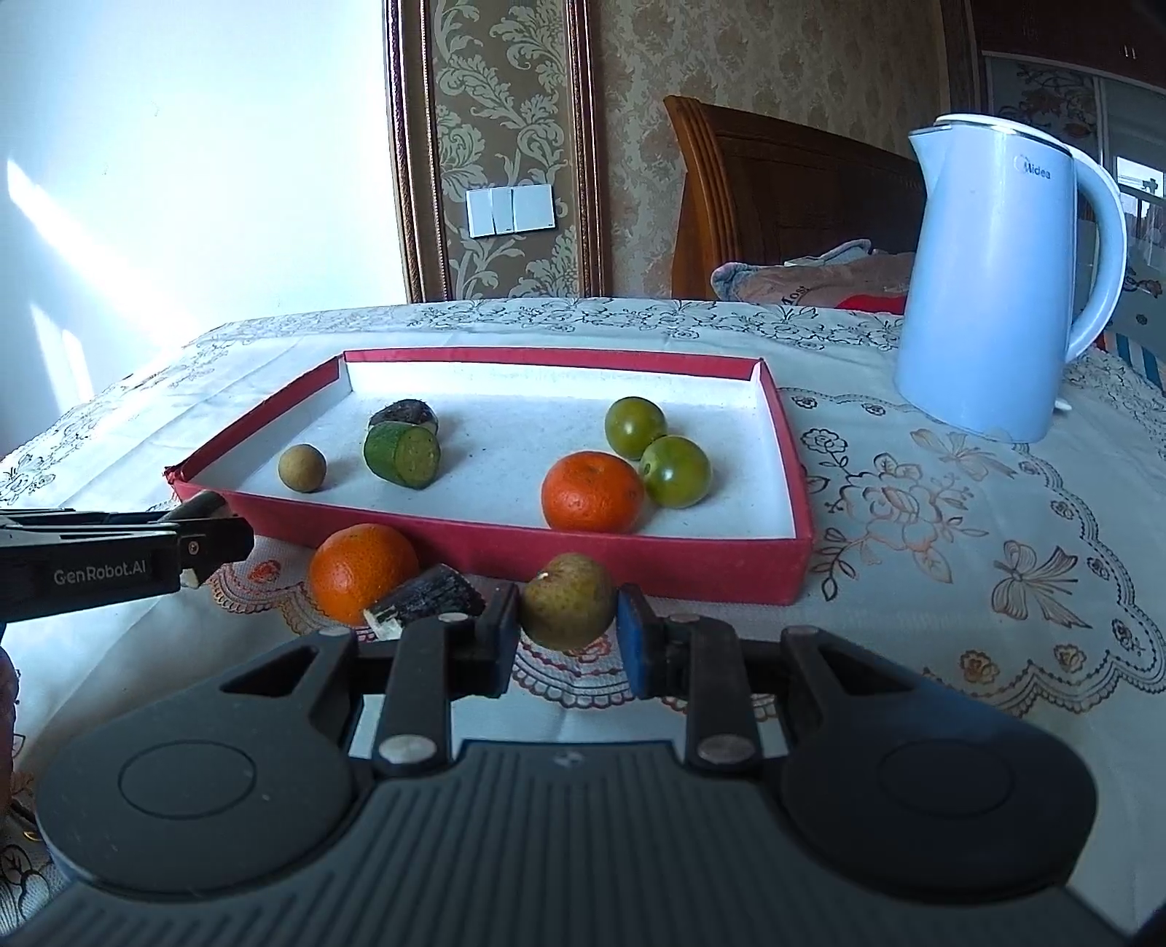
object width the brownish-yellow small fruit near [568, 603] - 26mm
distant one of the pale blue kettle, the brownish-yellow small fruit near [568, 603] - The pale blue kettle
